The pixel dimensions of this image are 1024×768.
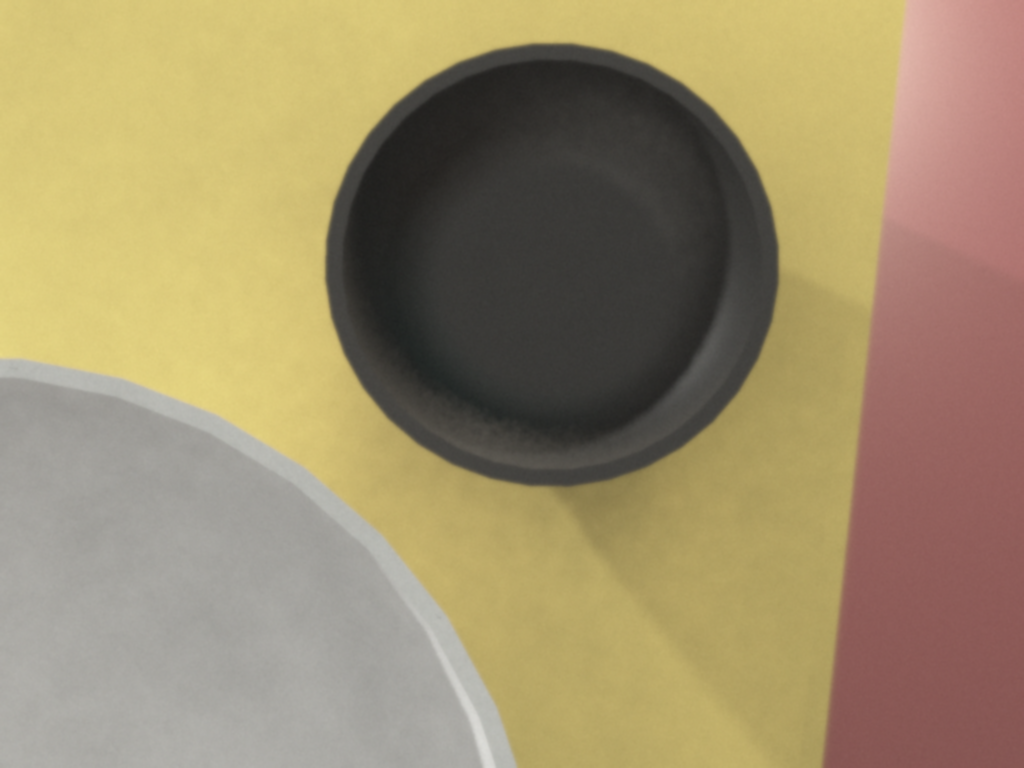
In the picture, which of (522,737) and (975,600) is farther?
(975,600)

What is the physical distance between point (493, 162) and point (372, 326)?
0.128ft

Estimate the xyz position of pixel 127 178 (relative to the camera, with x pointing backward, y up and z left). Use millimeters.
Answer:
(-503, 37, 69)

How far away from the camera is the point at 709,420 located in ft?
1.549

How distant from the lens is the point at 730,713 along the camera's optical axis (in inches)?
19.13

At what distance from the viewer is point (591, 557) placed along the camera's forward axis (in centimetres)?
49.1

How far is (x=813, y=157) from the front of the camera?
0.503 meters

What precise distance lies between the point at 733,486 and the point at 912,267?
475 mm

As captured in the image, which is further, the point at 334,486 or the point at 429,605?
the point at 334,486

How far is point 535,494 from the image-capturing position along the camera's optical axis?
493 mm

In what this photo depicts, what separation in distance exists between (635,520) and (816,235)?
61mm

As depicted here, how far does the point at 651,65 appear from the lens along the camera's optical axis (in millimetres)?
483

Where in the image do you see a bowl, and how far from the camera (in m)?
[552,264], 0.496 m

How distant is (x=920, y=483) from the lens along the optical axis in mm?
941

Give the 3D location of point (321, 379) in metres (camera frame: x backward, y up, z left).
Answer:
(-0.496, 0.001, 0.034)

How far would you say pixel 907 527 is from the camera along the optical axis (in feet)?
3.080

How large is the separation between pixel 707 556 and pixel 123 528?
10.2 cm

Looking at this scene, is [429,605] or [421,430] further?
[421,430]
